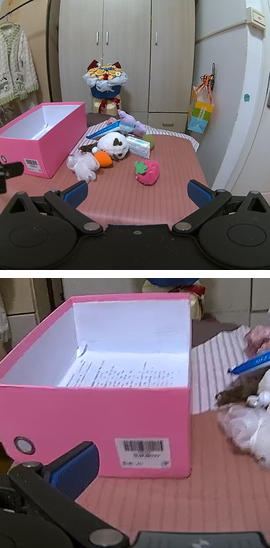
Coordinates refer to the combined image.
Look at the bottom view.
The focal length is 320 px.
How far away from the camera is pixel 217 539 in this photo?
62 mm

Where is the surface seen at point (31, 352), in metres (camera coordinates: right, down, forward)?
(-0.135, -0.074, 0.395)

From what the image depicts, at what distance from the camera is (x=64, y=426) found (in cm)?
30.1

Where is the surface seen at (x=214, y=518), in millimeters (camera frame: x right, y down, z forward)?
(69, 97, 276)

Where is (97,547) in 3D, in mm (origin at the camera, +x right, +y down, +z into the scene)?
(-9, 29, 65)

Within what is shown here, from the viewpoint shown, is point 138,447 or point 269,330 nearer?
point 138,447

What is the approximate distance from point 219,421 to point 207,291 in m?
0.857

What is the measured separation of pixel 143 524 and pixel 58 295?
1.080 meters

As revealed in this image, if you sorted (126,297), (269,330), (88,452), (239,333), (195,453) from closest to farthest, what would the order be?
(88,452), (195,453), (269,330), (126,297), (239,333)

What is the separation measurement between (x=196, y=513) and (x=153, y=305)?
0.343m

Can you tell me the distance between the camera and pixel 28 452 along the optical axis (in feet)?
1.097

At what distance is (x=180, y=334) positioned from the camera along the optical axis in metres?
0.520

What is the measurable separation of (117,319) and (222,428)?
26.6 centimetres

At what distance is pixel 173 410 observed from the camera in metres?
0.272

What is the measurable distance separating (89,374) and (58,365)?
2.16 inches

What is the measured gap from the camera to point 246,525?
0.862 feet

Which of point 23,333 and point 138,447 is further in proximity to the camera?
point 23,333

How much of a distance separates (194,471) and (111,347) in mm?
305

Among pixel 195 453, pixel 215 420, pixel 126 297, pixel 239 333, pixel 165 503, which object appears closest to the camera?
pixel 165 503

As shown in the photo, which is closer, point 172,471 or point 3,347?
point 172,471

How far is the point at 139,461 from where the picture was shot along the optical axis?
0.314 m

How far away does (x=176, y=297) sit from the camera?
1.592ft

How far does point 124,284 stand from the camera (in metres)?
1.090
